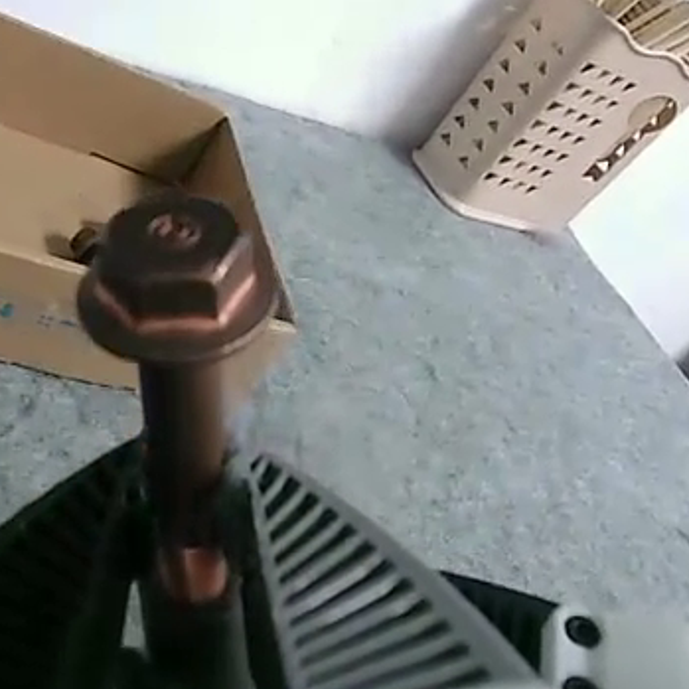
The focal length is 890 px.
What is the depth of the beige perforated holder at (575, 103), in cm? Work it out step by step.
Actual span ≈ 15.0 cm
Edge pixels: (486, 219), (627, 33)
Span in pixels = √((627 - 486)² + (219 - 33)²) = 233 px
Depth = focal length × actual span / span in pixels = 890 × 15.0 / 233 = 57.3 cm
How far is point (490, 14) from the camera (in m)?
0.593
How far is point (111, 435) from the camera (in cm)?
31.6
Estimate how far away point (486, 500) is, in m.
0.408
